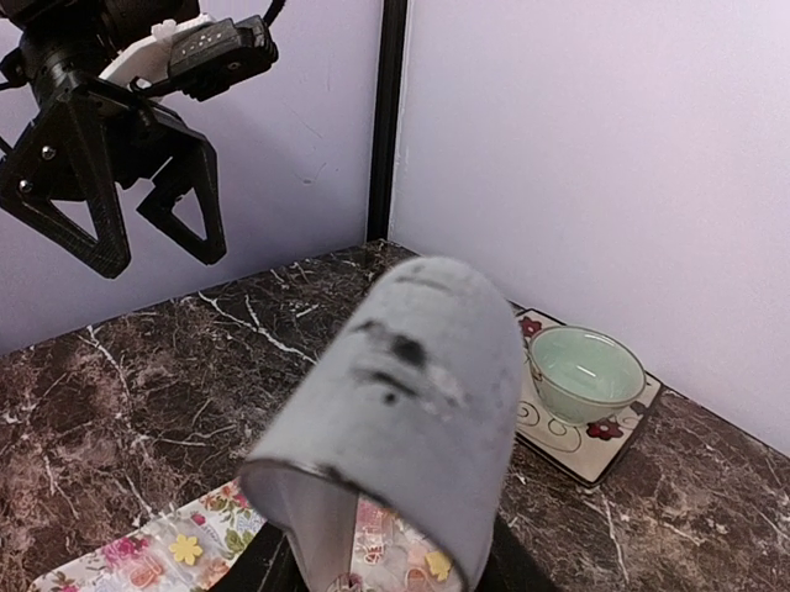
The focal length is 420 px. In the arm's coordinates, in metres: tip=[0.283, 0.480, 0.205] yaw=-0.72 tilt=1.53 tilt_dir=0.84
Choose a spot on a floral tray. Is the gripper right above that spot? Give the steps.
Floral tray: pixel (585, 453)
Where the gripper would land: below the picture
Error right in the picture ≈ 0.200 m
Error up in the picture ≈ 0.171 m
Picture right, in the arm's axes = (cos(yaw), sin(yaw)) = (cos(-0.72), sin(-0.72)) = (0.752, -0.659)
Picture up, in the arm's axes = (-sin(yaw), cos(yaw)) = (0.659, 0.752)
Move = error right × picture right + error up × picture up = 0.200 × (0.752, -0.659) + 0.171 × (0.659, 0.752) = (0.263, -0.003) m
Target = tip + move = (0.283, 0.480) + (0.263, -0.003) = (0.546, 0.477) m
Length of the move = √(0.263² + (-0.003)²) = 0.263 m
Lined up (within 0.02 m)? 0.263 ≥ 0.02, so no
